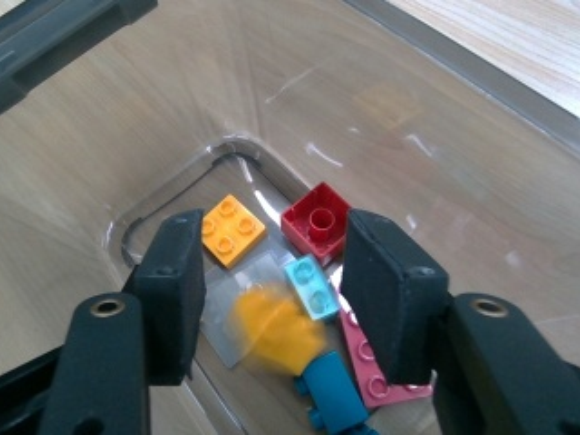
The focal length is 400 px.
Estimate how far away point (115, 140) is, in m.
0.222
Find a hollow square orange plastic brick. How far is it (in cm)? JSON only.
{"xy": [232, 229], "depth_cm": 22.6}
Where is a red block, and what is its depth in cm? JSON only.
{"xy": [314, 222], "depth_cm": 20.9}
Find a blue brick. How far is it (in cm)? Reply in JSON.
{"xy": [305, 276], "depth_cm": 19.8}
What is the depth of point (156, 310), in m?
0.074
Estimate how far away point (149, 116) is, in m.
0.225
